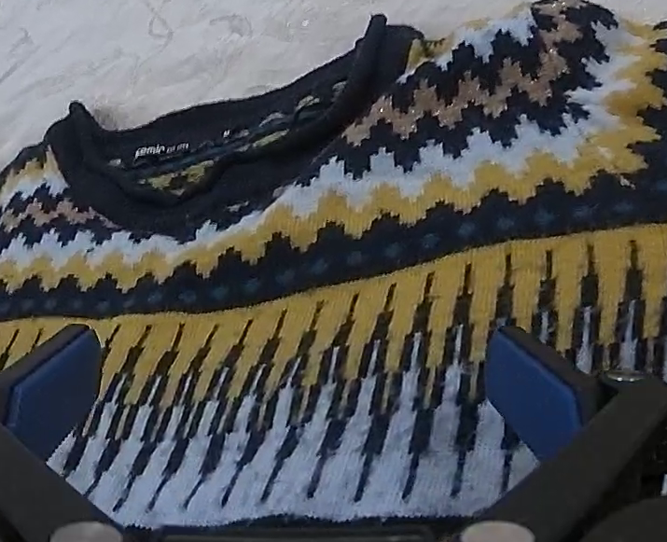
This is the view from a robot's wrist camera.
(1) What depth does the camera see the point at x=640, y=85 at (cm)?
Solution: 21.0 cm
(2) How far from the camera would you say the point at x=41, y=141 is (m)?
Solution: 0.340 m
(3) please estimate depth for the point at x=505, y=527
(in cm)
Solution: 6.2 cm
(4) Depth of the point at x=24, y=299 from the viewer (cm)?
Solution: 25.2 cm
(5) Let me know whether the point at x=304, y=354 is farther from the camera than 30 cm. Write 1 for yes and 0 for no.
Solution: 0
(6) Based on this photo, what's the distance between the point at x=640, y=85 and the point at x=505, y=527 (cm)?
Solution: 19.1 cm
